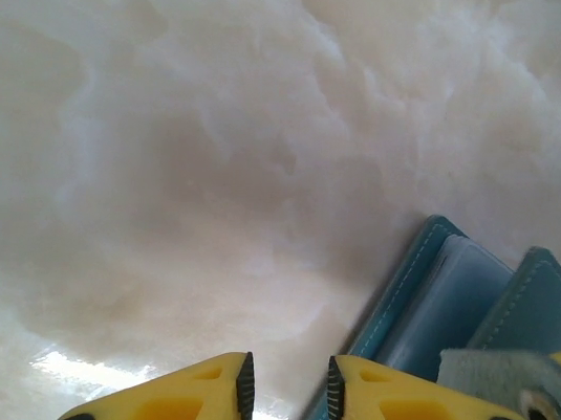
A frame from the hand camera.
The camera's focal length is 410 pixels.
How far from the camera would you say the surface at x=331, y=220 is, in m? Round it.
0.14 metres
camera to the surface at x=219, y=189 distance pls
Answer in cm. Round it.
13 centimetres
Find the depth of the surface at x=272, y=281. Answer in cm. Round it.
14 centimetres
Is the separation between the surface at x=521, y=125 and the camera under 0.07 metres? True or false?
false
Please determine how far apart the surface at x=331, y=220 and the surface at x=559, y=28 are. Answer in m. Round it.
0.12 metres
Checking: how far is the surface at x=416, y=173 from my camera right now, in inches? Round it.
6 inches
